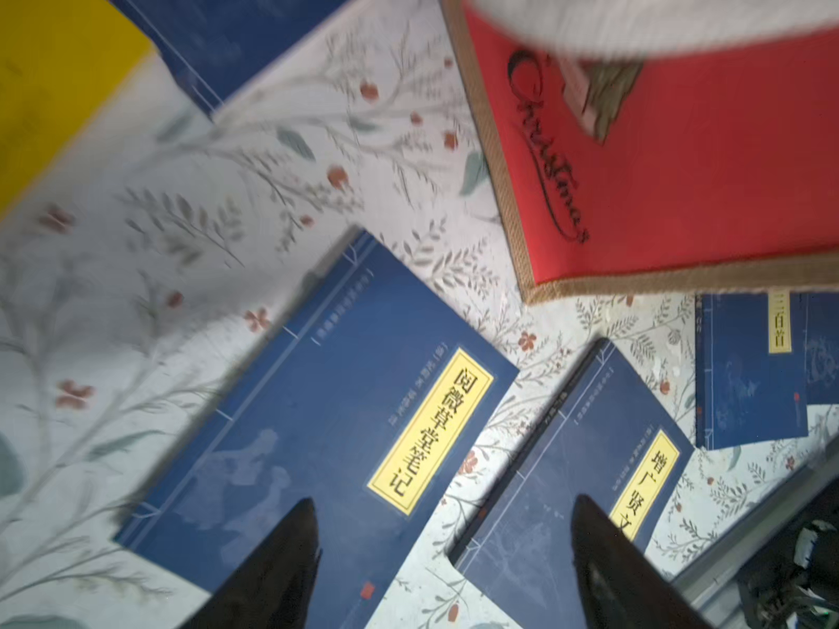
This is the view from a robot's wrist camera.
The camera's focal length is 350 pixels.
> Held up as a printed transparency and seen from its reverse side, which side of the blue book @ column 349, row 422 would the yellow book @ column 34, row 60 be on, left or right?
right
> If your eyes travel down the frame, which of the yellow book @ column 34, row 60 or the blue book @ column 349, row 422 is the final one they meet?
the blue book
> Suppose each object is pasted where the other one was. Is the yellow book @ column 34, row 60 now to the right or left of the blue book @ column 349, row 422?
right
